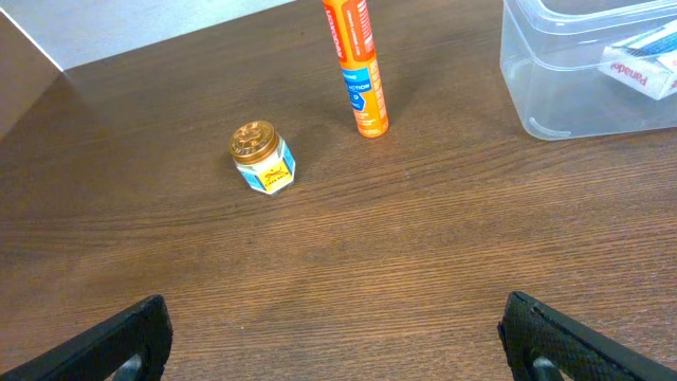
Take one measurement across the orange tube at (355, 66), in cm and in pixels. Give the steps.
Actual span: about 2.7 cm
Edges: (341, 70), (376, 62)
Apparent span = sqrt((376 - 341)^2 + (70 - 62)^2) = 36 px
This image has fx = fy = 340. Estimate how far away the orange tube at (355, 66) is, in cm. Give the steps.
Depth = focal length * actual span / apparent span = 340 * 2.7 / 36 = 25.5 cm
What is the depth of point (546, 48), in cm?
21.1
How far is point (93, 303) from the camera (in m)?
0.272
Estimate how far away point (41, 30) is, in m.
0.580
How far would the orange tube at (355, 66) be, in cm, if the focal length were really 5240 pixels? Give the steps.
Depth = focal length * actual span / apparent span = 5240 * 2.7 / 36 = 393.0 cm
